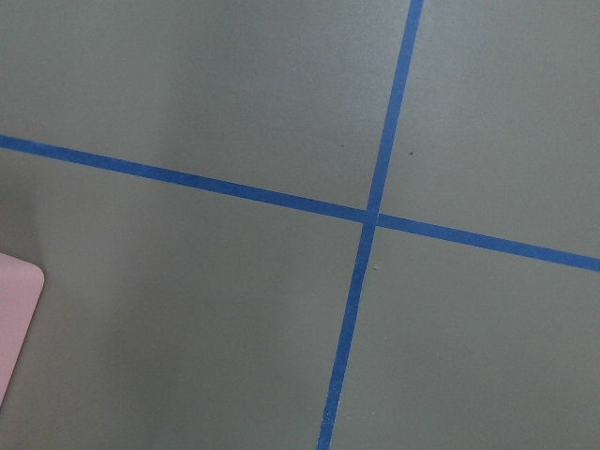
Would the surface at (156, 315) be more than 0.26 metres from the camera in this shot? Answer yes or no.
yes

How far back from the lens is the surface at (95, 146)? (Unit: m) Roughly is fine.
around 0.34 metres

The surface at (271, 174) — depth? (Unit: m) Roughly is fine.
around 0.34 metres

From the surface at (271, 174), how far is the surface at (95, 146)? (Unit: m) Roughly is fine.
around 0.14 metres

For this image, determine the depth of the surface at (219, 156). (Unit: m) Roughly is fine.
around 0.34 metres

Is the surface at (141, 155) more distant from the camera than 0.16 metres? Answer yes or no.
yes

